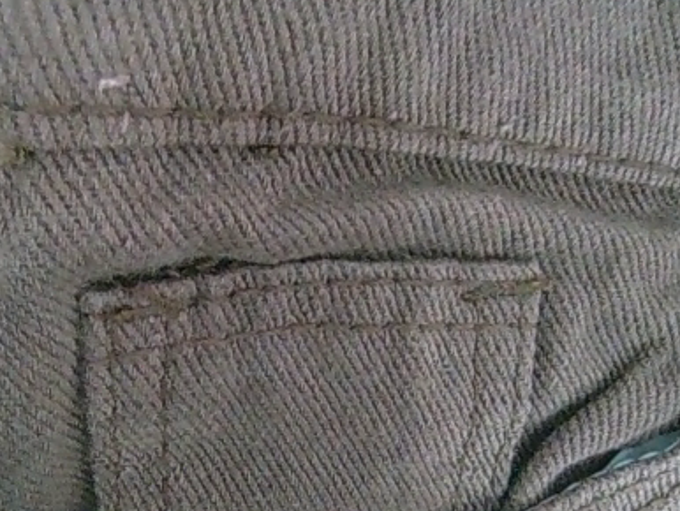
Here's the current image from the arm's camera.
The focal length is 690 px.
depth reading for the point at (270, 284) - 3.1 in
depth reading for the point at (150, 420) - 3.0 in
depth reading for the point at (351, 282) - 3.3 in
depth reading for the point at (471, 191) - 3.5 in
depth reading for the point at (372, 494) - 3.5 in
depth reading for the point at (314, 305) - 3.2 in
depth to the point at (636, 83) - 3.7 in
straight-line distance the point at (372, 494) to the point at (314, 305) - 1.1 in
